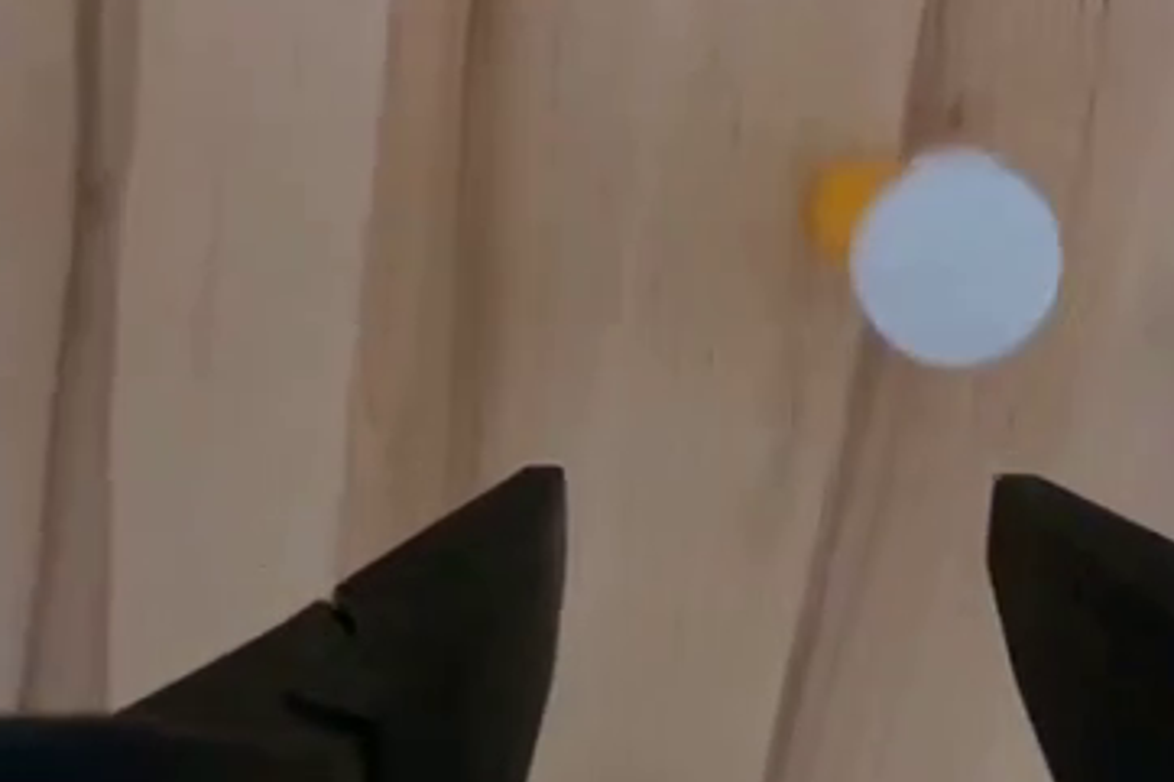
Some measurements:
How far from the camera would you say the white-capped bottle at (951,257) is in centimeters? Leave out the unit.
Answer:
13.5
How much jaw opening does the white-capped bottle at (951,257) require in centimeters? Leave out the unit.
Answer:
2.8
